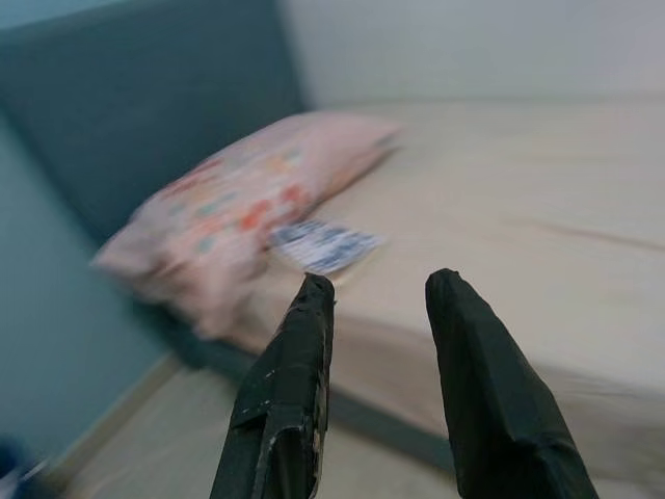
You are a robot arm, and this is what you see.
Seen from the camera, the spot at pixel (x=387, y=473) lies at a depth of 32.4 inches.
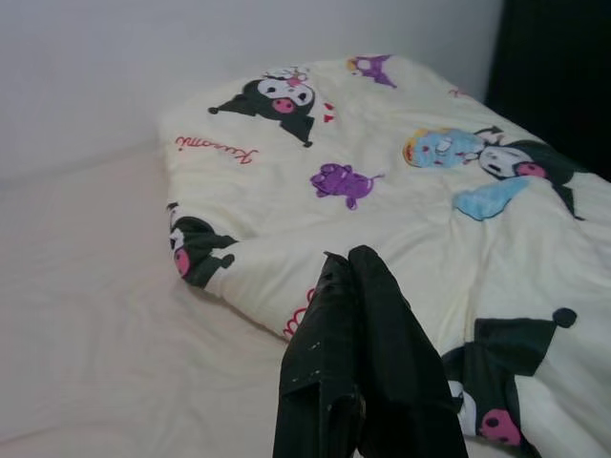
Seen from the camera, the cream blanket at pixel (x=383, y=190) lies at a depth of 23.1 inches.
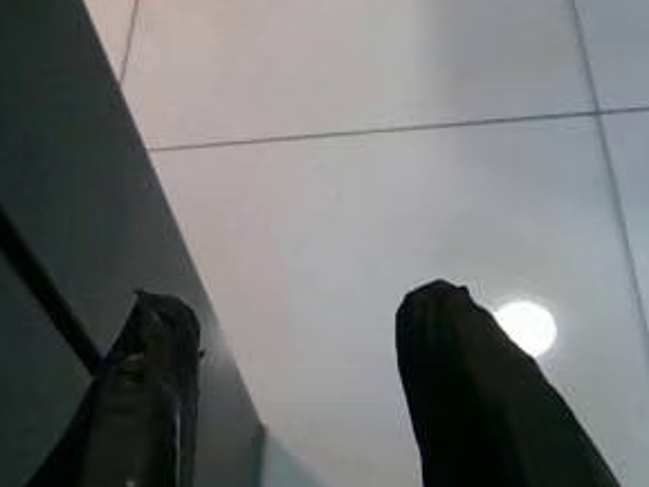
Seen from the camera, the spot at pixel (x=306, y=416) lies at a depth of 32.2 inches.
